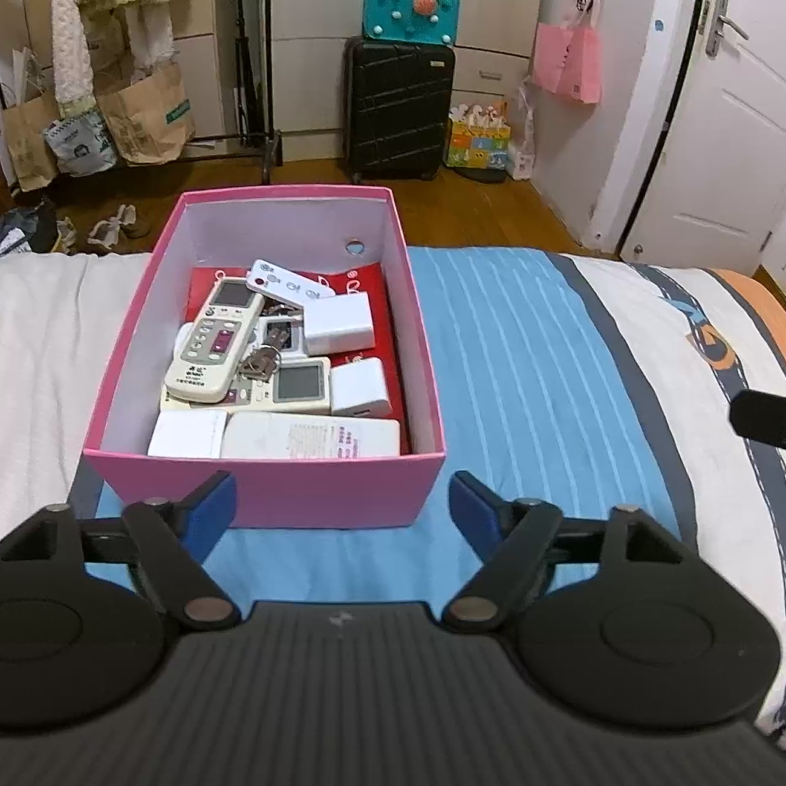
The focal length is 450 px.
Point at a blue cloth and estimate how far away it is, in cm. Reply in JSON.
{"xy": [535, 405], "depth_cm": 36.9}
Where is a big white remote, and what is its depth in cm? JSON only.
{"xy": [203, 369], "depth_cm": 34.6}
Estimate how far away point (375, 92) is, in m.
1.260
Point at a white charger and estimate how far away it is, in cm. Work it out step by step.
Pixel: (337, 323)
Endpoints: (303, 329), (372, 319)
Size in pixels = sqrt((372 - 303)**2 + (329 - 319)**2) = 70 px
Real size ~ 5.7 cm
Distance from the camera = focal length * real size / size in pixels = 450 * 5.7 / 70 = 36.6 cm
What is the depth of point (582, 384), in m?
0.380
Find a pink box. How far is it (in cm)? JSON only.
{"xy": [300, 227], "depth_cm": 43.6}
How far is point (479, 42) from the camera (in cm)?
130.5
